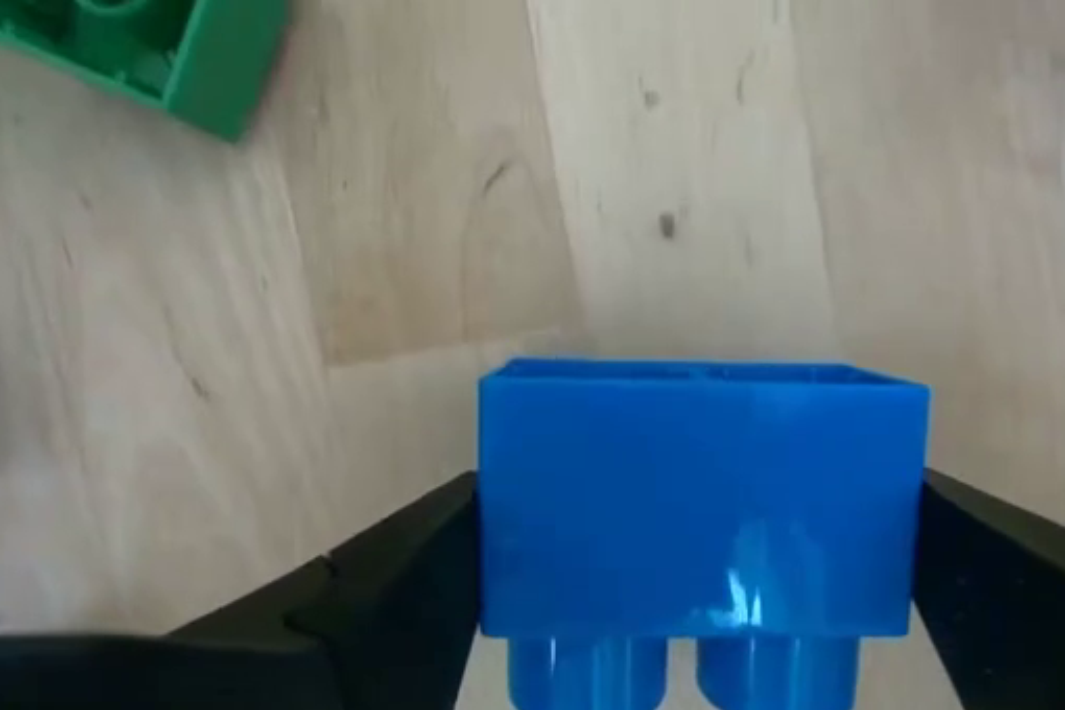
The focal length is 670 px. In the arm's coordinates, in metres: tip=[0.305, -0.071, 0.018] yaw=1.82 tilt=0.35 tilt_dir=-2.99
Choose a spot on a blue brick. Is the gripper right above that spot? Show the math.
Blue brick: pixel (700, 521)
Spot straight below the gripper: (690, 493)
Offset right in the image ~ 0.000 m
Offset up in the image ~ -0.001 m
Image right, in the arm's axes = (cos(yaw), sin(yaw)) = (cos(1.82), sin(1.82)) = (-0.247, 0.969)
Image up, in the arm's axes = (-sin(yaw), cos(yaw)) = (-0.969, -0.247)
Move = offset right * image right + offset up * image up = 0.000 * (-0.247, 0.969) + (-0.001) * (-0.969, -0.247) = (0.001, 0.000) m
Target = tip + move = (0.305, -0.071) + (0.001, 0.000) = (0.306, -0.071) m
Length of the move = sqrt(0.001**2 + 0.000**2) = 0.001 m
Lined up (within 0.02 m)? 0.001 < 0.02, so yes
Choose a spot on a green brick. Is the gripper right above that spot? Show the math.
Green brick: pixel (134, 51)
Spot straight below the gripper: (690, 493)
Offset right in the image ~ -0.084 m
Offset up in the image ~ 0.068 m
Image right, in the arm's axes = (cos(yaw), sin(yaw)) = (cos(1.82), sin(1.82)) = (-0.247, 0.969)
Image up, in the arm's axes = (-sin(yaw), cos(yaw)) = (-0.969, -0.247)
Move = offset right * image right + offset up * image up = -0.084 * (-0.247, 0.969) + 0.068 * (-0.969, -0.247) = (-0.045, -0.098) m
Target = tip + move = (0.305, -0.071) + (-0.045, -0.098) = (0.260, -0.169) m
Length of the move = sqrt((-0.045)**2 + (-0.098)**2) = 0.108 m
Lined up (within 0.02 m)? 0.108 >= 0.02, so no
